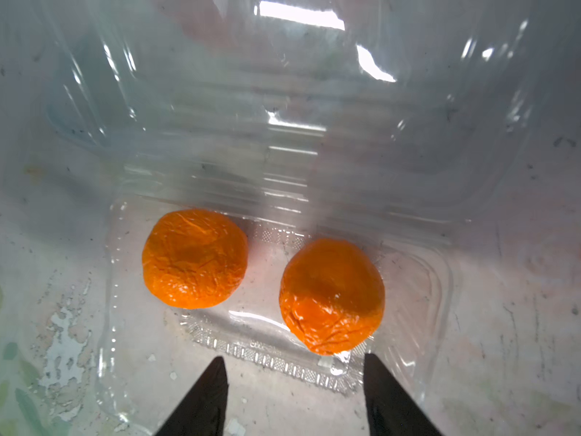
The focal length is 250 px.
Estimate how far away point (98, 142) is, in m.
0.20
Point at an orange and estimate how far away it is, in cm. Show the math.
Location: (194, 251)
Edge pixels: (142, 259), (247, 259)
Apparent span = 247 − 142 = 105 px
True span ≈ 6.0 cm
Depth = focal length × true span / apparent span = 250 × 6.0 / 105 = 14.3 cm
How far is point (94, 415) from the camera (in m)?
0.23
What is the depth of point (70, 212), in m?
0.21
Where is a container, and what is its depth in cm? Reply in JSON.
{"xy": [342, 118], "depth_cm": 15.3}
